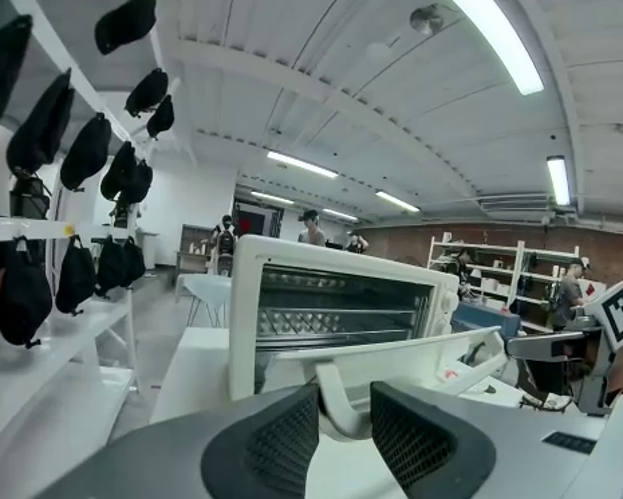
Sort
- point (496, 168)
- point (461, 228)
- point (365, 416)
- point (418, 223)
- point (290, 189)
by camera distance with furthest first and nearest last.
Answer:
point (290, 189)
point (418, 223)
point (461, 228)
point (496, 168)
point (365, 416)

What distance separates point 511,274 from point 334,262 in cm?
427.8

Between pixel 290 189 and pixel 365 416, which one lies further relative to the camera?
pixel 290 189

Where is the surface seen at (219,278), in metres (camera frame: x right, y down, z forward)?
(-0.929, 0.266, 1.964)

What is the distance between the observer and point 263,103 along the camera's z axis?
8.307 feet

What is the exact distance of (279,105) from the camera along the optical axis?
2.523 meters

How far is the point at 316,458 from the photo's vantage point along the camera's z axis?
0.183 metres

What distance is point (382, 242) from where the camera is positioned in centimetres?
568.3

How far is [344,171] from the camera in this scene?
4249 mm

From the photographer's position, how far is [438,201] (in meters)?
4.111

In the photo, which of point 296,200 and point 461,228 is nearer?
point 461,228

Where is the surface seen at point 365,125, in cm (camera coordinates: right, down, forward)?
(61.3, -155.8, 232.3)

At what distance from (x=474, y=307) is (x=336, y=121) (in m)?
3.018

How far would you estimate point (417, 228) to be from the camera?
16.207 feet

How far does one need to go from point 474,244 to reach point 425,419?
478.2 centimetres

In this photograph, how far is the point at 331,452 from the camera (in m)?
0.192

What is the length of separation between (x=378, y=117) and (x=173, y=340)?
3.499 metres

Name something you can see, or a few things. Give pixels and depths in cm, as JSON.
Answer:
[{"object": "white handle post", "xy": [340, 403], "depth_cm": 9.3}]
